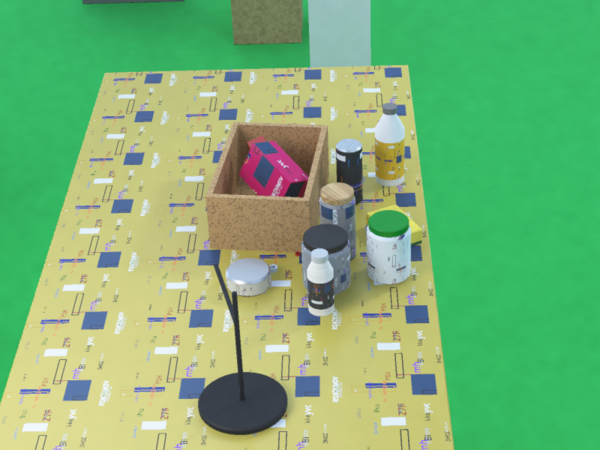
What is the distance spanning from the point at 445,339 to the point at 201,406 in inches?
66.42

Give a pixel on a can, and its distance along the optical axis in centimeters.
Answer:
(350, 166), 262.1 centimeters

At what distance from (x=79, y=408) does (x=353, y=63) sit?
248.1 centimetres

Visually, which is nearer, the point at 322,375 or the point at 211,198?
the point at 322,375

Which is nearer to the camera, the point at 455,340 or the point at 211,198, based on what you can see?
the point at 211,198

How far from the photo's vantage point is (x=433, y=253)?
13.444ft

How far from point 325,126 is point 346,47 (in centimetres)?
173.9

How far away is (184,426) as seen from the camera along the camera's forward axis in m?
2.132

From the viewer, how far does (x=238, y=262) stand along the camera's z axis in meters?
2.460

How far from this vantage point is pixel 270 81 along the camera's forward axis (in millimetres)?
3169

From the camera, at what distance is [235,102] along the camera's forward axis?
10.115 feet

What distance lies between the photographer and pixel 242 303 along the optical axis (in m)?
2.410

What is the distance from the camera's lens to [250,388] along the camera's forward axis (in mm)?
2184

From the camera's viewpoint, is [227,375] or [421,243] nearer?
[227,375]

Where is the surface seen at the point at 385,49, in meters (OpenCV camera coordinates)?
(0.350, -0.723, 5.355)

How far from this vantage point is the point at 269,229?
2523mm

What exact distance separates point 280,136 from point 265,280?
0.431 meters

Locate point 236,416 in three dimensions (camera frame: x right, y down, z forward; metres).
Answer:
(-0.103, 0.313, 2.126)
